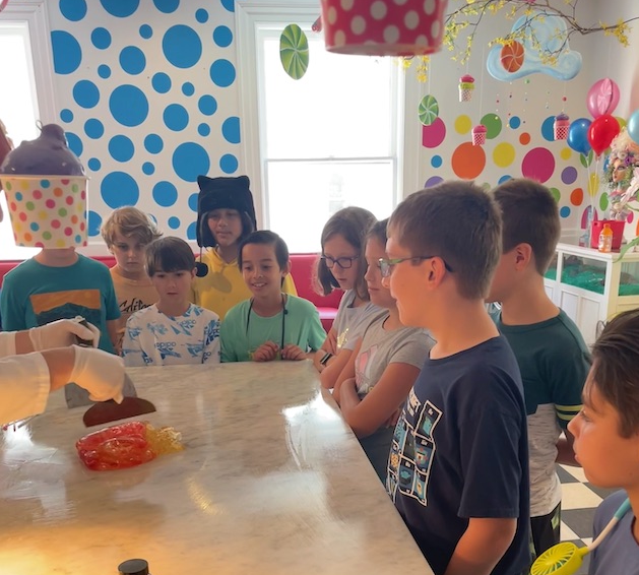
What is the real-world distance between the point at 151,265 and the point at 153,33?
10.1 feet

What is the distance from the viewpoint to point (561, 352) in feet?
4.28

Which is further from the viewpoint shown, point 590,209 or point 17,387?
point 590,209

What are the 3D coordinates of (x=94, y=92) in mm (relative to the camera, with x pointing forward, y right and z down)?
(4485, -1788, -1550)

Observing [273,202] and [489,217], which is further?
[273,202]

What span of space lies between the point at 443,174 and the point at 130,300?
3.28 meters

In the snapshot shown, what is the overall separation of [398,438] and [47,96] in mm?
4408

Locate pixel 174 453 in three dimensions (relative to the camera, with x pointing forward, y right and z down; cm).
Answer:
(123, -32, 36)

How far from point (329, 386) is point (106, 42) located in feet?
12.9

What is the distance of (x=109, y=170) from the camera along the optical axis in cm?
461

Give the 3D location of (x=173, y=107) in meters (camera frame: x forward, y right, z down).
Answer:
(4.58, -1.19, -1.47)

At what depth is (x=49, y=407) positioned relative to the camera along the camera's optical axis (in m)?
1.51

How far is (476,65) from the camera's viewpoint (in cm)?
480

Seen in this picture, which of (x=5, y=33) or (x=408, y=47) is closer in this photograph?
(x=408, y=47)

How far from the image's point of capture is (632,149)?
399cm

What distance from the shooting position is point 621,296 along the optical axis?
387 centimetres

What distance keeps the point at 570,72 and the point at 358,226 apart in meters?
3.38

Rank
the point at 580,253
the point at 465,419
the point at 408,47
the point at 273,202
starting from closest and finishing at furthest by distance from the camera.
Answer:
1. the point at 408,47
2. the point at 465,419
3. the point at 580,253
4. the point at 273,202

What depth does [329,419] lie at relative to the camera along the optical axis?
137cm

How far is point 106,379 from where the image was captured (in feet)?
3.73

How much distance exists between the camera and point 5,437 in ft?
4.41

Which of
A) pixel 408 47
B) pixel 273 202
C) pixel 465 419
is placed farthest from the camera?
pixel 273 202

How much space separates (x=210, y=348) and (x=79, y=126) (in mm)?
3258
